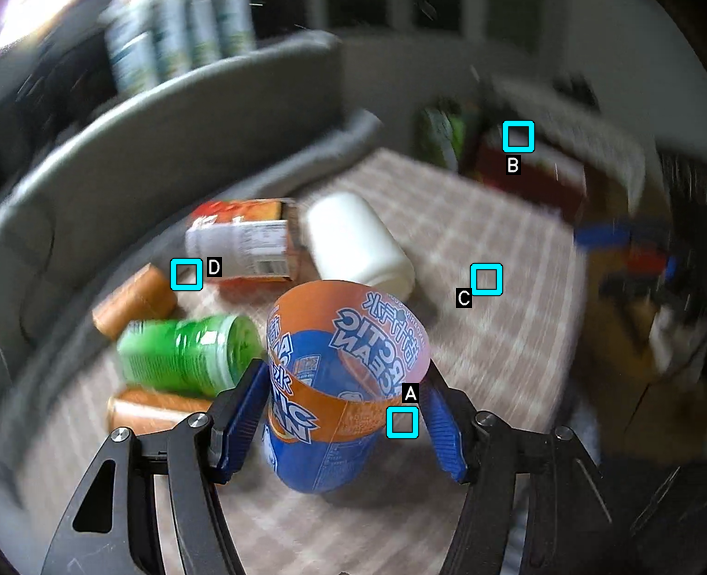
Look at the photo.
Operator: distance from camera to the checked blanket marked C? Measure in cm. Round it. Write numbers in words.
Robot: twenty-six centimetres
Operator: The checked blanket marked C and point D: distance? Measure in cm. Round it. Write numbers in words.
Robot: thirty-two centimetres
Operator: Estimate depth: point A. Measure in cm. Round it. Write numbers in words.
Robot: nineteen centimetres
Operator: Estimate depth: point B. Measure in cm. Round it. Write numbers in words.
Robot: sixty-six centimetres
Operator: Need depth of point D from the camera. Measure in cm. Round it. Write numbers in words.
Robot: twenty-eight centimetres
